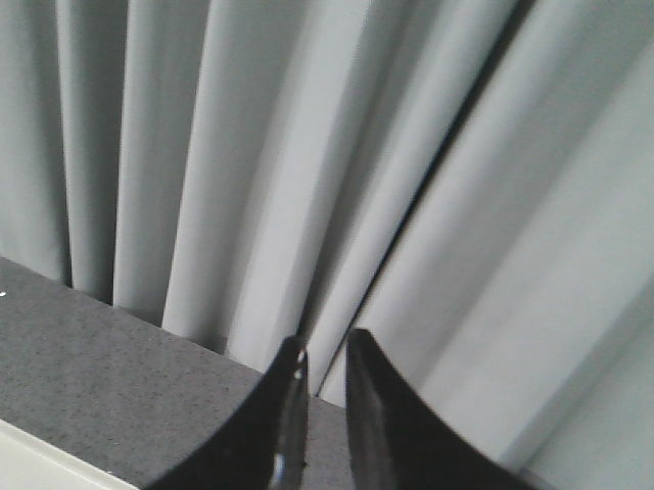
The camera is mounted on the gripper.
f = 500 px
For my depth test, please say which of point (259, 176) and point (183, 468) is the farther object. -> Point (259, 176) is further away.
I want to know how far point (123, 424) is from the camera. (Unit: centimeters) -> Maybe 57.6 centimeters.
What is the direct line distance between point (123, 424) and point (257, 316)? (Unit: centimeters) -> The distance is about 19.2 centimeters.
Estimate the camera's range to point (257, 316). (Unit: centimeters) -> About 64.6 centimeters.
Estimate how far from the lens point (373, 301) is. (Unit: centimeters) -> Maybe 57.7 centimeters.
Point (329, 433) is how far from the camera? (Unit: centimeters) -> Estimated at 63.4 centimeters.
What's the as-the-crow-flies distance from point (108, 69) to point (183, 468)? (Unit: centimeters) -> Straight line: 60.0 centimeters.
